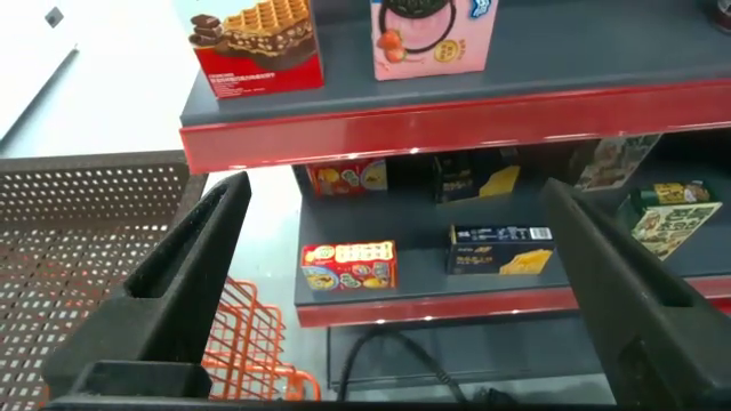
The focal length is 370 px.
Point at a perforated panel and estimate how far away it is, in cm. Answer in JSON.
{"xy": [79, 228], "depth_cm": 43.0}
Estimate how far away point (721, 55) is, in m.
0.297
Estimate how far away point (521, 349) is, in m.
0.942
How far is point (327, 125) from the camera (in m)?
0.299
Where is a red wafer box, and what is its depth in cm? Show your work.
Pixel: (254, 42)
Opposite edges: (199, 59), (315, 40)
Apparent size = sqrt((315 - 199)**2 + (59 - 40)**2) = 118 px
Physical size ~ 9.2 cm
Depth = focal length * physical size / apparent size = 370 * 9.2 / 118 = 28.8 cm
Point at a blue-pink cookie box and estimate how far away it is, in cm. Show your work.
Pixel: (432, 33)
Opposite edges: (371, 40), (490, 40)
Apparent size = 490 - 371 = 119 px
Physical size ~ 9.4 cm
Depth = focal length * physical size / apparent size = 370 * 9.4 / 119 = 29.2 cm
